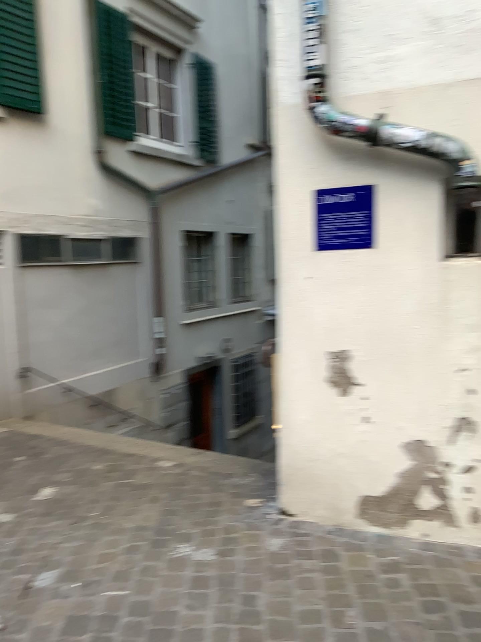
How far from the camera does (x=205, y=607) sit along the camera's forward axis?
200 centimetres

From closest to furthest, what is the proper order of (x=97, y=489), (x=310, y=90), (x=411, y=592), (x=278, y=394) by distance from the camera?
(x=411, y=592) < (x=310, y=90) < (x=278, y=394) < (x=97, y=489)

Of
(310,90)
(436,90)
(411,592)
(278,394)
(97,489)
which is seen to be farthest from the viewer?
(97,489)

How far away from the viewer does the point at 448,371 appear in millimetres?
2340

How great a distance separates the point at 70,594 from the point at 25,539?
53 cm

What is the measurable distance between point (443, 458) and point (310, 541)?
70 cm

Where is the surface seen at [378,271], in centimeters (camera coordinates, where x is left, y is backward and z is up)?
(-63, -242, 19)

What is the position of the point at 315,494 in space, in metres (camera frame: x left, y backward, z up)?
(-0.37, -2.61, -0.88)

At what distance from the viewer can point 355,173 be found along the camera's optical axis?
2406 mm

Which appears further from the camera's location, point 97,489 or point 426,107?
point 97,489

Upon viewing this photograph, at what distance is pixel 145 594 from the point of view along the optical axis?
207cm

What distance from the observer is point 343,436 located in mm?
2533

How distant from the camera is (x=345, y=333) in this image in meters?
2.50

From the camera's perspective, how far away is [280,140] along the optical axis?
8.23 feet

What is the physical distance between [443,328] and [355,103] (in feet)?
3.51

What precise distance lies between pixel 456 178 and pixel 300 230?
2.31 feet

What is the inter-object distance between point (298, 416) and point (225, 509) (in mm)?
635

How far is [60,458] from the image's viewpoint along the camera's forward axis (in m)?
3.62

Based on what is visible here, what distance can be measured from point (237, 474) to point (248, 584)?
1.15 m

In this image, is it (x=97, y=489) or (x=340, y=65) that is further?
(x=97, y=489)

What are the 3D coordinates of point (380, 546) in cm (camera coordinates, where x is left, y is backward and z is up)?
(-63, -238, -103)

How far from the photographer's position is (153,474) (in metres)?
3.29
